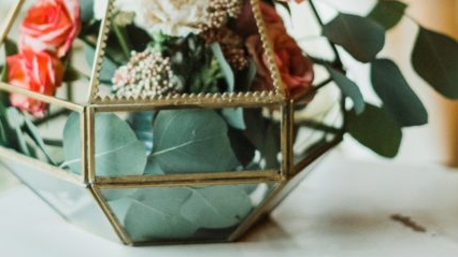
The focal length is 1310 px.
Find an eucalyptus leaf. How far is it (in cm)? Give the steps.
Pixel: (191, 142)
Endpoints: (154, 132), (233, 153)
Size in pixels = √((233 − 154)² + (153 − 132)²) = 82 px
Physical size ≈ 3.5 cm
Distance from the camera = focal length × physical size ÷ size in pixels = 1310 × 3.5 ÷ 82 = 55.9 cm
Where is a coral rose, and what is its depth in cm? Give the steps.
Pixel: (283, 58)
Endpoints: (261, 2), (299, 95)
Size in pixels = √((299 − 261)² + (95 − 2)²) = 100 px
Physical size ≈ 4.5 cm
Distance from the camera = focal length × physical size ÷ size in pixels = 1310 × 4.5 ÷ 100 = 59.0 cm
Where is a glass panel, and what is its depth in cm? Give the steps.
Pixel: (187, 141)
Endpoints: (95, 143), (280, 137)
Size in pixels = √((280 − 95)² + (143 − 137)²) = 185 px
Physical size ≈ 7.9 cm
Distance from the camera = focal length × physical size ÷ size in pixels = 1310 × 7.9 ÷ 185 = 55.9 cm
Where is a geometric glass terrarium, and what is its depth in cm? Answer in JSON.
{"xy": [163, 59], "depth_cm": 56.8}
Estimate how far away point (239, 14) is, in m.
0.58
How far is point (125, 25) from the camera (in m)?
0.59
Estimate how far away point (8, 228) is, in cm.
62.0
